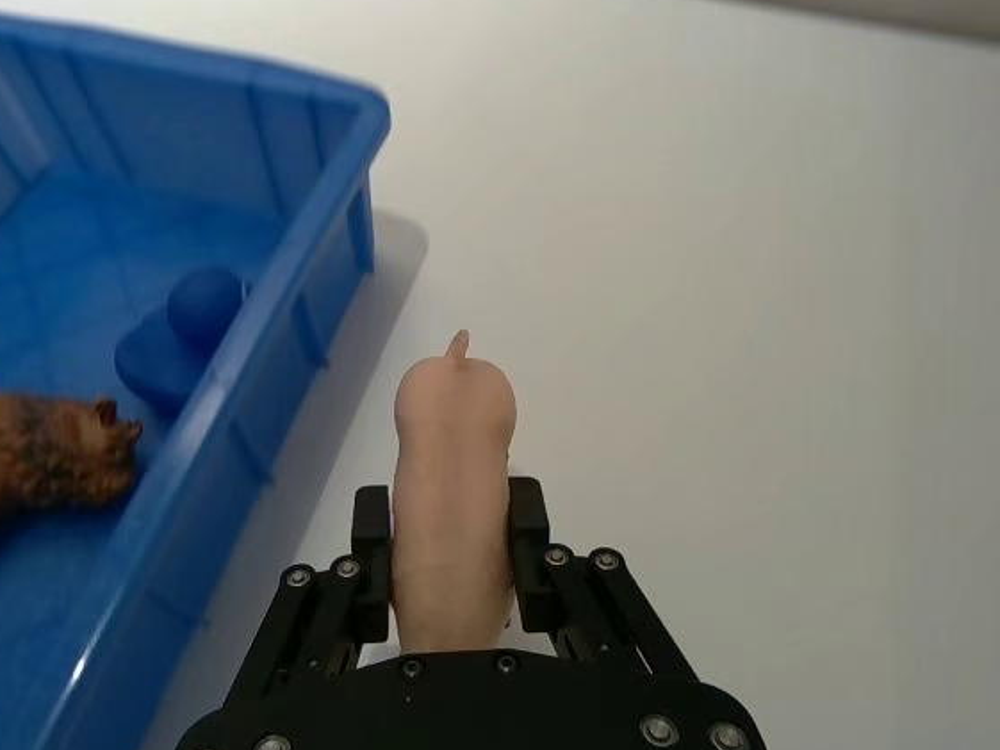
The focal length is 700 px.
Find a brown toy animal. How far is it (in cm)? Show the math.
Pixel: (455, 405)
Endpoints: (394, 490), (506, 493)
Size in the image = √((506 - 394)² + (493 - 490)²) = 112 px
Real size ≈ 2.6 cm
Depth = focal length × real size / size in the image = 700 × 2.6 / 112 = 16.2 cm
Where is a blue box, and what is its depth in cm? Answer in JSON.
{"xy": [50, 170], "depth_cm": 30.9}
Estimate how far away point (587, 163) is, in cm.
31.7
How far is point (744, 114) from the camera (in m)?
0.333
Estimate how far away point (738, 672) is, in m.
0.200
